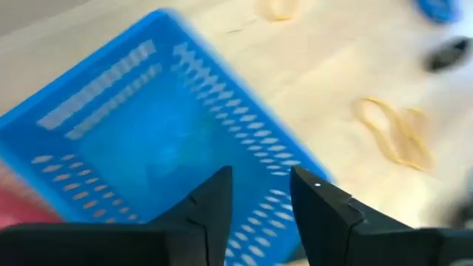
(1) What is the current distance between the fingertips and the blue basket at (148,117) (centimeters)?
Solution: It's 11.1 cm.
